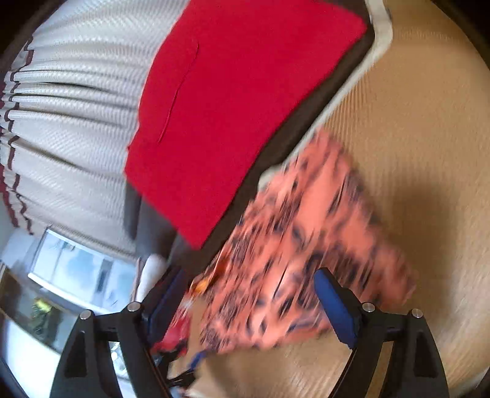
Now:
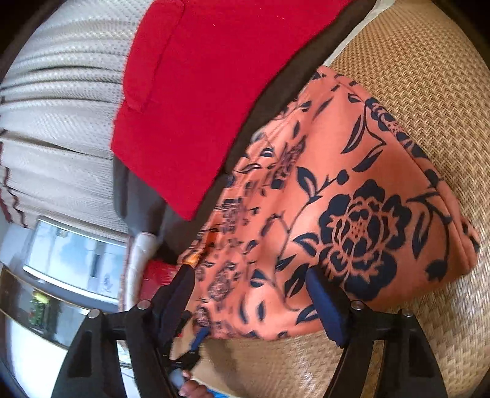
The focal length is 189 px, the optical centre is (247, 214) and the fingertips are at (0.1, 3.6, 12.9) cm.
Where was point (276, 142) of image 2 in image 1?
[278, 193]
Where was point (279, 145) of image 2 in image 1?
[281, 197]
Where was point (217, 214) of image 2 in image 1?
[227, 249]
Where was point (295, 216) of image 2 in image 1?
[290, 257]
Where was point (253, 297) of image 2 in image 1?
[257, 315]
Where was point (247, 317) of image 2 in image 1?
[251, 332]
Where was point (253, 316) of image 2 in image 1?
[256, 331]
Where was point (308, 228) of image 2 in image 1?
[298, 266]
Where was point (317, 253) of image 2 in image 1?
[301, 285]
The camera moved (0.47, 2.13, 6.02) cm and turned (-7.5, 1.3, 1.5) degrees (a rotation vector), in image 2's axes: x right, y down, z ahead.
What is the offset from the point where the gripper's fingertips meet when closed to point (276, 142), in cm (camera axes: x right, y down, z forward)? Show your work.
In image 1: (278, 193)
Lens distortion: too large to triangulate
Estimated depth ≈ 24.3 cm
Right of the camera ≈ 4.0 cm
Down from the camera ≈ -9.9 cm
Offset = (right, down, depth) − fingertips = (4.0, -9.9, 24.3) − (0.1, 3.6, 12.9) = (3.9, -13.5, 11.4) cm
Between the fingers? no
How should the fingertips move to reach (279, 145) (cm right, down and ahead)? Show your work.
In image 1: (281, 197)
Lens distortion: too large to triangulate
Estimated depth ≈ 23.7 cm
Right of the camera ≈ 4.3 cm
Down from the camera ≈ -9.3 cm
Offset = (right, down, depth) − fingertips = (4.3, -9.3, 23.7) − (0.1, 3.6, 12.9) = (4.2, -12.9, 10.8) cm
Between the fingers? no
